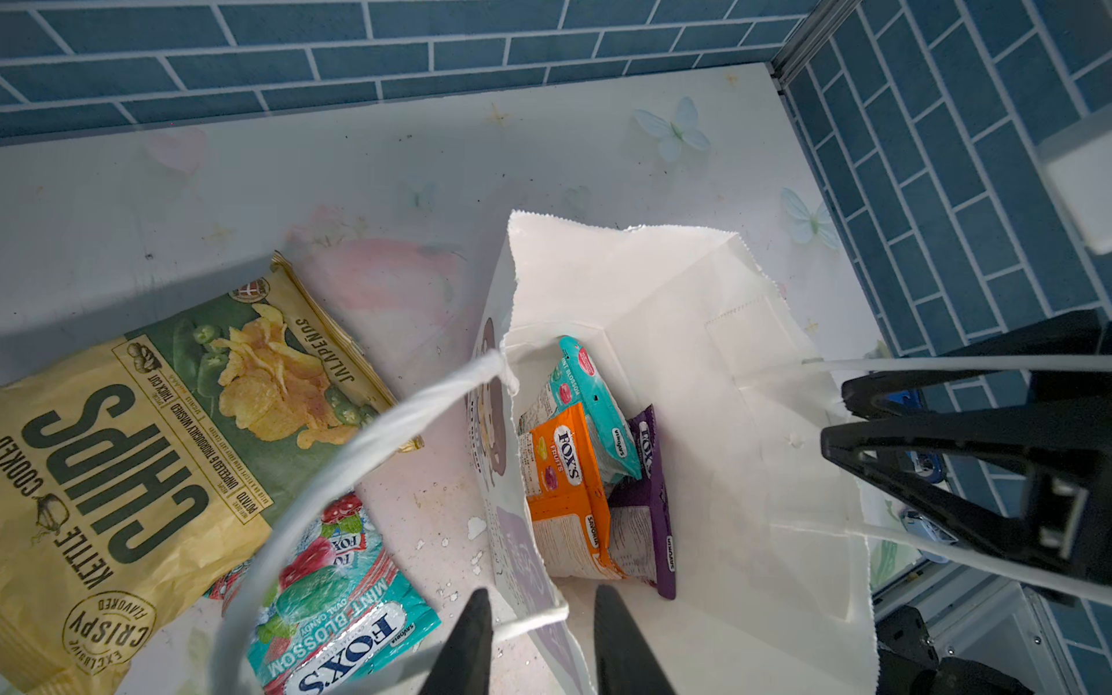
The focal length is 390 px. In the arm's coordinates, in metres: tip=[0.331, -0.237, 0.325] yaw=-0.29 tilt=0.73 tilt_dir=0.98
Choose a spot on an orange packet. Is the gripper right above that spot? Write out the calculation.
Orange packet: pixel (559, 458)
Spot straight below the gripper: (457, 507)
Error right in the image ≈ 0.066 m
Error up in the image ≈ 0.040 m
Image right, in the arm's axes = (cos(yaw), sin(yaw)) = (cos(-0.29), sin(-0.29)) = (0.958, -0.286)
Image up, in the arm's axes = (-sin(yaw), cos(yaw)) = (0.286, 0.958)
Move = error right × image right + error up × image up = 0.066 × (0.958, -0.286) + 0.040 × (0.286, 0.958) = (0.075, 0.019) m
Goal = tip + move = (0.331, -0.237) + (0.075, 0.019) = (0.406, -0.218) m
Distance to move = √(0.075² + 0.019²) = 0.077 m
Lined up (within 0.02 m)? 0.077 ≥ 0.02, so no
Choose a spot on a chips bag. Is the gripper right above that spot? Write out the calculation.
Chips bag: pixel (151, 433)
Spot straight below the gripper: (457, 507)
Error right in the image ≈ -0.216 m
Error up in the image ≈ 0.057 m
Image right, in the arm's axes = (cos(yaw), sin(yaw)) = (cos(-0.29), sin(-0.29)) = (0.958, -0.286)
Image up, in the arm's axes = (-sin(yaw), cos(yaw)) = (0.286, 0.958)
Move = error right × image right + error up × image up = -0.216 × (0.958, -0.286) + 0.057 × (0.286, 0.958) = (-0.191, 0.116) m
Goal = tip + move = (0.331, -0.237) + (-0.191, 0.116) = (0.140, -0.121) m
Distance to move = √((-0.191)² + 0.116²) = 0.223 m
Lined up (within 0.02 m)? 0.223 ≥ 0.02, so no
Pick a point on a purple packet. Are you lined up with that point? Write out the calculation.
Purple packet: pixel (646, 500)
Spot straight below the gripper: (457, 507)
Error right in the image ≈ 0.122 m
Error up in the image ≈ 0.011 m
Image right, in the arm's axes = (cos(yaw), sin(yaw)) = (cos(-0.29), sin(-0.29)) = (0.958, -0.286)
Image up, in the arm's axes = (-sin(yaw), cos(yaw)) = (0.286, 0.958)
Move = error right × image right + error up × image up = 0.122 × (0.958, -0.286) + 0.011 × (0.286, 0.958) = (0.120, -0.024) m
Goal = tip + move = (0.331, -0.237) + (0.120, -0.024) = (0.451, -0.261) m
Distance to move = √(0.120² + (-0.024)²) = 0.122 m
Lined up (within 0.02 m)? 0.122 ≥ 0.02, so no
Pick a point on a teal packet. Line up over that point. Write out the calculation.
Teal packet: pixel (592, 397)
Spot straight below the gripper: (457, 507)
Error right in the image ≈ 0.085 m
Error up in the image ≈ 0.080 m
Image right, in the arm's axes = (cos(yaw), sin(yaw)) = (cos(-0.29), sin(-0.29)) = (0.958, -0.286)
Image up, in the arm's axes = (-sin(yaw), cos(yaw)) = (0.286, 0.958)
Move = error right × image right + error up × image up = 0.085 × (0.958, -0.286) + 0.080 × (0.286, 0.958) = (0.104, 0.052) m
Goal = tip + move = (0.331, -0.237) + (0.104, 0.052) = (0.435, -0.185) m
Distance to move = √(0.104² + 0.052²) = 0.116 m
Lined up before the move (within 0.02 m)? 0.116 ≥ 0.02, so no
